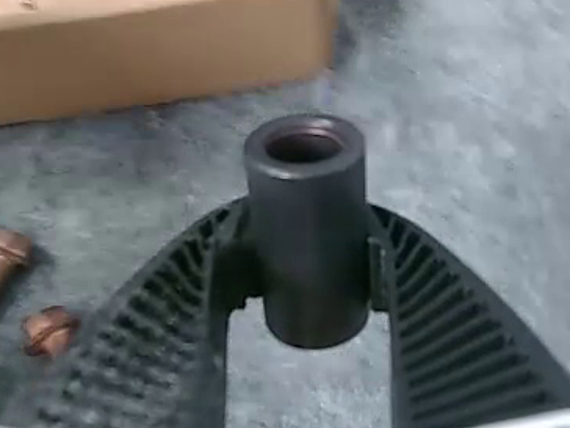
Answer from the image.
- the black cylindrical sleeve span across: 2.0 centimeters
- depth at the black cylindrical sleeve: 11.8 centimeters
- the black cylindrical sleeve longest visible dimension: 4.1 centimeters
